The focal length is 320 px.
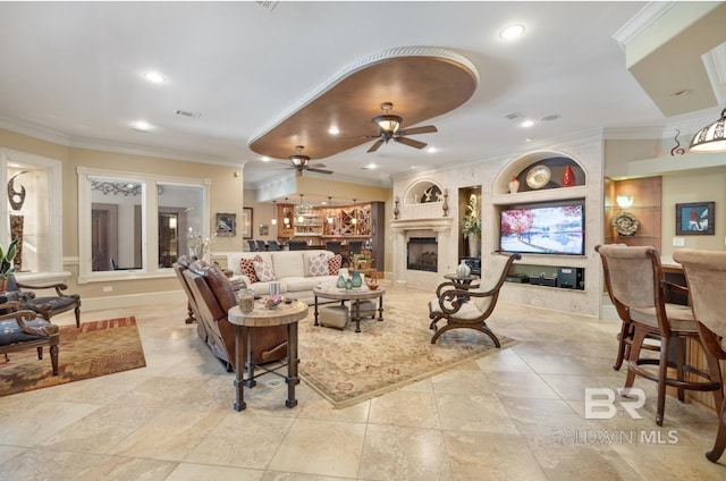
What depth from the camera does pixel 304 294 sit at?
5.64 m

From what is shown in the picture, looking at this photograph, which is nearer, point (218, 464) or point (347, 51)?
point (218, 464)

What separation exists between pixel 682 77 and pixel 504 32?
1.56 m

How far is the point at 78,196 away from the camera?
17.6 ft

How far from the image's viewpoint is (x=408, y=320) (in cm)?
484

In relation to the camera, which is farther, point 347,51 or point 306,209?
point 306,209

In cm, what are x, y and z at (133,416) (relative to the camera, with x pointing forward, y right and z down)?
(229, -164, 126)

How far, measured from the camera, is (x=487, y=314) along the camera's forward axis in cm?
368

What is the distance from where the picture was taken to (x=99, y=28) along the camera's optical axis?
252cm

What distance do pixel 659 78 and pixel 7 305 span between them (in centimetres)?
611

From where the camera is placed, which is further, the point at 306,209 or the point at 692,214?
the point at 306,209

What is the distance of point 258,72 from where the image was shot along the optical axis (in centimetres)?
318

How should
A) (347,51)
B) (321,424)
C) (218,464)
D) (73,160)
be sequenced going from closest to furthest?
1. (218,464)
2. (321,424)
3. (347,51)
4. (73,160)

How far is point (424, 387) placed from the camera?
273cm

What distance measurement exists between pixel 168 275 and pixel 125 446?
189 inches

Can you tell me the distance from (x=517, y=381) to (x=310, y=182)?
22.1 feet

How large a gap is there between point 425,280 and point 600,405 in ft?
17.6

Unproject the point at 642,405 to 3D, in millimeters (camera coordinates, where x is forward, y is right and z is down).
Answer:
(2463, 2138, 1262)

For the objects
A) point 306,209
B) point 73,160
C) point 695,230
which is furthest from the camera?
point 306,209

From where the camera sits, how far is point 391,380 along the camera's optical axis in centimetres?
283

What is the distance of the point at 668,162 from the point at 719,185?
668mm

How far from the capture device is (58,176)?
16.8 ft

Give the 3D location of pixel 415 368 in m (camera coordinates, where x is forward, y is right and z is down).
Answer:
(3.11, 0.51, 1.23)
